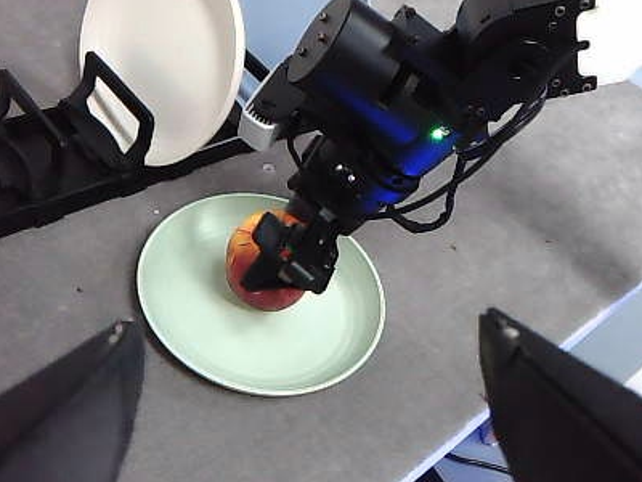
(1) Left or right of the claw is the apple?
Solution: Hmm, left.
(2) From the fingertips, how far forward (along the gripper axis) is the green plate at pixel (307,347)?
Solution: 37.4cm from the fingertips.
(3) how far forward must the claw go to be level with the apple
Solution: That'd be 37.7cm.
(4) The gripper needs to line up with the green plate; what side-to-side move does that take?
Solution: From here, 0.5cm left.
